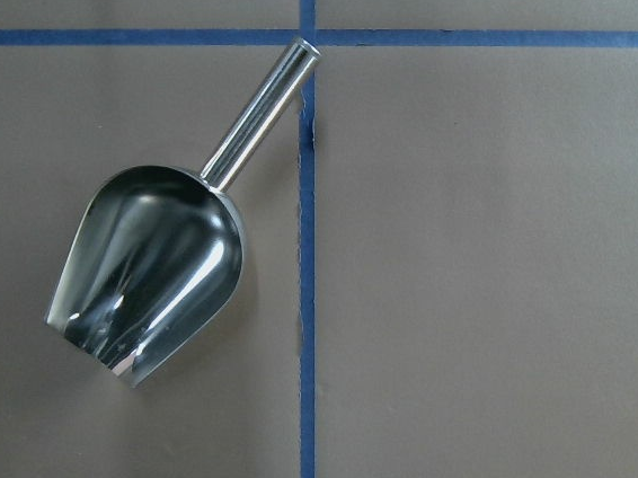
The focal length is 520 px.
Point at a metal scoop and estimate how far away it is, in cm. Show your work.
Pixel: (154, 265)
Edges: (86, 352), (308, 42)
Size in the image = sqrt((308 - 86)^2 + (352 - 42)^2) = 381 px
Actual size ≈ 23.0 cm
Depth = focal length * actual size / size in the image = 520 * 23.0 / 381 = 31.4 cm
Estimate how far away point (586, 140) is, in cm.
33.9
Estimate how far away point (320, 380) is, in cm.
35.0
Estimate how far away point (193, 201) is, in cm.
30.3
